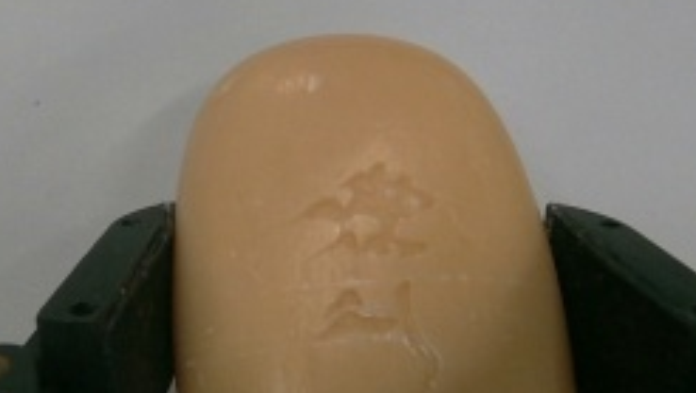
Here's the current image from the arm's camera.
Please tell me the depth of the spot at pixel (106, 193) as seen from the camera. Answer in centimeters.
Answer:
The camera is separated from the spot at pixel (106, 193) by 11.6 centimeters.
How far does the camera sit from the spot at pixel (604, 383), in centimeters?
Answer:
Looking through the camera, the spot at pixel (604, 383) is about 8.2 centimeters away.
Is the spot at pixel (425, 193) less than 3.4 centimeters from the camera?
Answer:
No.
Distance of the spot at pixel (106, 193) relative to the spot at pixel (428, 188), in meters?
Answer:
The distance of the spot at pixel (428, 188) from the spot at pixel (106, 193) is about 0.066 meters.
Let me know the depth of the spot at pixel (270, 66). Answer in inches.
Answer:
The camera is separated from the spot at pixel (270, 66) by 3.7 inches.
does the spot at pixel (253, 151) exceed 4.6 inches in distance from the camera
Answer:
No.
